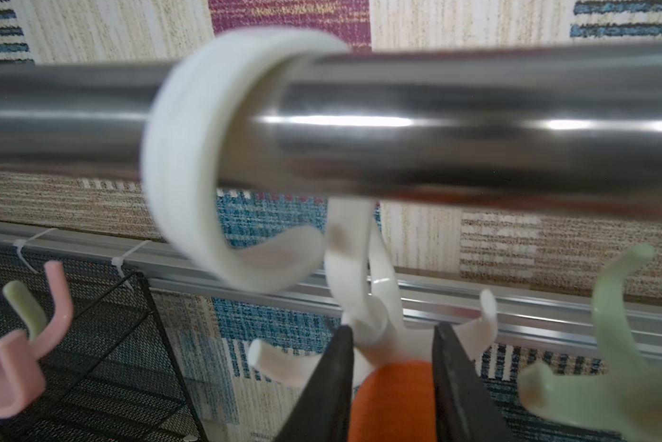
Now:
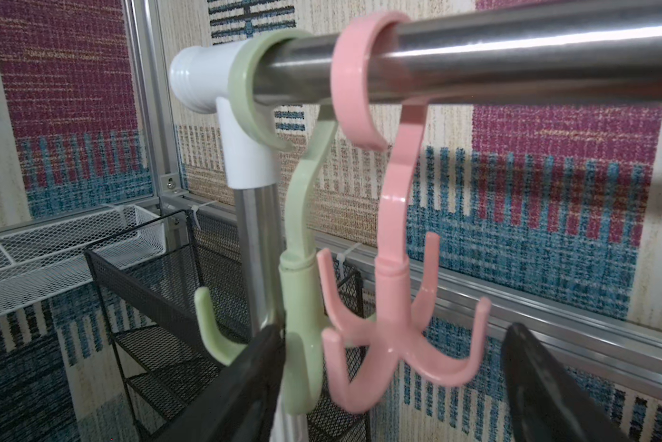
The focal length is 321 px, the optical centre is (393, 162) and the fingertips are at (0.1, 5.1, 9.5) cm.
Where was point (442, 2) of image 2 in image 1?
out of view
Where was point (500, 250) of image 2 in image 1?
[283, 225]
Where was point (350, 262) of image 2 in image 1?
[130, 264]
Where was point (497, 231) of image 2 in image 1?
[276, 209]
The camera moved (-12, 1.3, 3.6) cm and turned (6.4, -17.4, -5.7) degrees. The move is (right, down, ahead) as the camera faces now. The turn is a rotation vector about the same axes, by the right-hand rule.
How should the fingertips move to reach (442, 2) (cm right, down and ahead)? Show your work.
In image 1: out of view, so can't triangulate
Depth ≈ 27.3 cm
Right of the camera ≈ 4.2 cm
Down from the camera ≈ -12.7 cm
Offset = (right, down, depth) - fingertips = (4.2, -12.7, 27.3) - (0.1, 5.1, 9.5) = (4.1, -17.8, 17.8) cm
Would the fingertips close on that exact spot? no
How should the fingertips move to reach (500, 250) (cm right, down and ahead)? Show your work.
In image 1: (283, 225)
Lens distortion: small
Without the rotation = (283, 225) rotated by (-6.4, 17.4, 5.7) degrees = (376, 252)
Shift in x = 376 - 500 = -124 px
Pixels from centre = 376 - 393 = -17 px
Depth = (focal length × move right - pixels from centre × move ahead) / shift = (321 × (-12) - (-17) × 3.6) / (-124) = (-3852 - (-61.2)) / (-124) = -3790.8 / (-124) = 30.6 cm
Right of the camera ≈ 10.2 cm
Down from the camera ≈ 7.8 cm
Offset = (right, down, depth) - fingertips = (10.2, 7.8, 30.6) - (0.1, 5.1, 9.5) = (10.1, 2.7, 21.1) cm
Would the fingertips close on that exact spot? no
